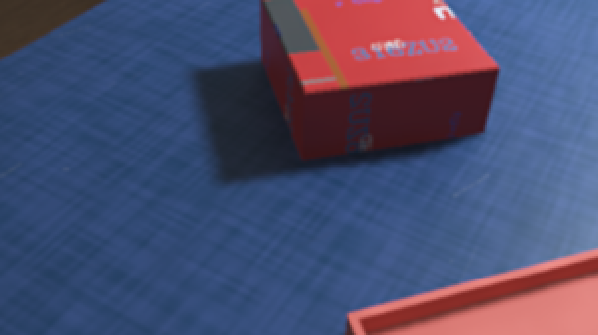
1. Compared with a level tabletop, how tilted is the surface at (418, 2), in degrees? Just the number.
0
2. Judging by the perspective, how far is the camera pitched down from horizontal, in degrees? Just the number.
41
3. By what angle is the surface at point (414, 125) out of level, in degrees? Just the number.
90
